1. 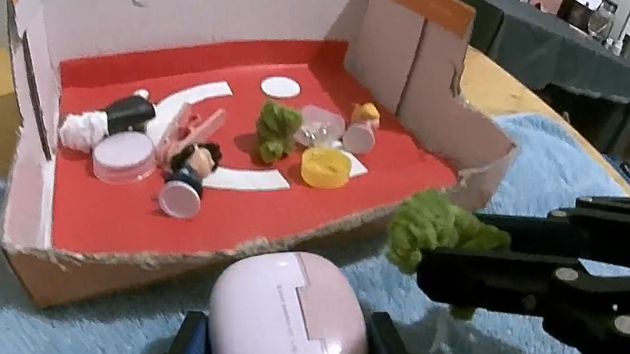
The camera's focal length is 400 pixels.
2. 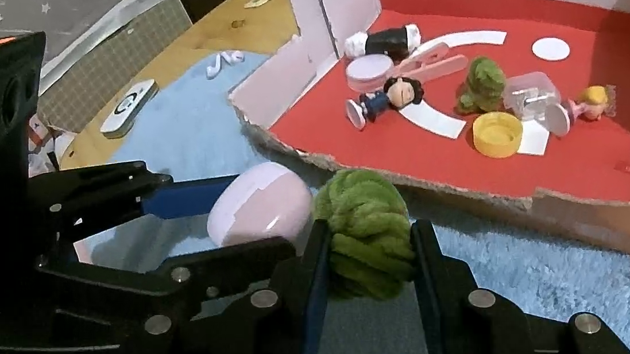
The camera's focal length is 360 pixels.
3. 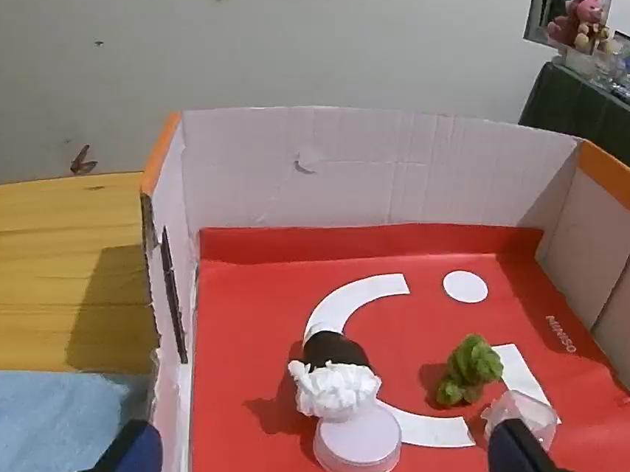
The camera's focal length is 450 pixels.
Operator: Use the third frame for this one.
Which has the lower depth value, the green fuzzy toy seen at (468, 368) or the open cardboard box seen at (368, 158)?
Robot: Looks like the green fuzzy toy.
